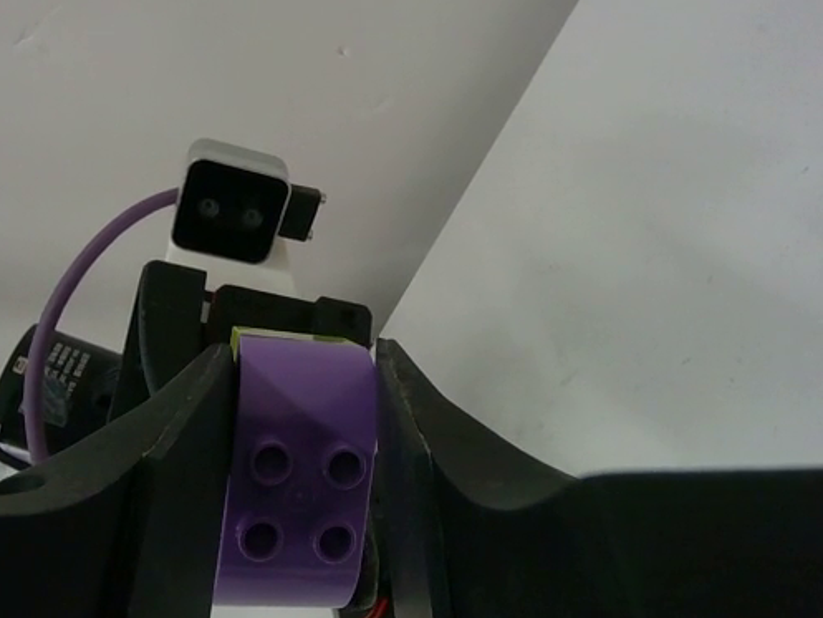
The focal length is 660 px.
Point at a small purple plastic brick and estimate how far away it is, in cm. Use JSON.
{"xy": [305, 434], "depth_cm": 13.9}
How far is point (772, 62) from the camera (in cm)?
36.3
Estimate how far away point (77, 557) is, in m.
0.056
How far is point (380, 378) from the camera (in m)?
0.126
